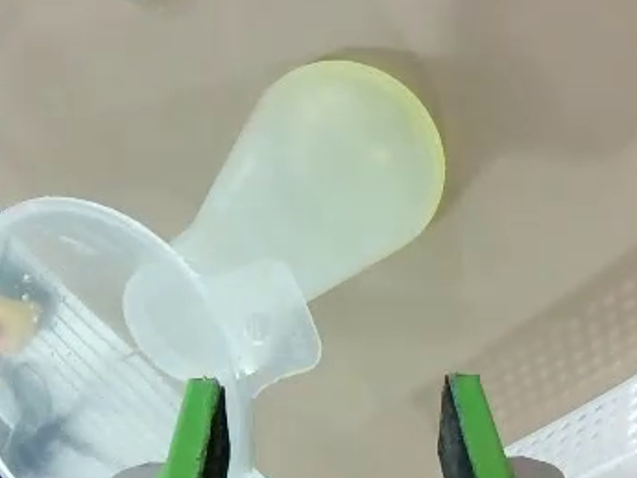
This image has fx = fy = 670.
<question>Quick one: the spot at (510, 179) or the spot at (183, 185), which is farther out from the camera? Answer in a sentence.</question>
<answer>I think the spot at (183, 185).</answer>
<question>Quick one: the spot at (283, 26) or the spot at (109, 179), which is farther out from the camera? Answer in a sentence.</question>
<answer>I think the spot at (109, 179).</answer>
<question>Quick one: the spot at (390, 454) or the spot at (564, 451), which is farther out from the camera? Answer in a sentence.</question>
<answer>I think the spot at (390, 454).</answer>
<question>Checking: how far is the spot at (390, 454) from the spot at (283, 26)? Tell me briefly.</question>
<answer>Roughly 279 mm in a straight line.</answer>
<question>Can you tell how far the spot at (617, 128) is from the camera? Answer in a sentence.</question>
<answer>It's roughly 288 mm from the lens.</answer>
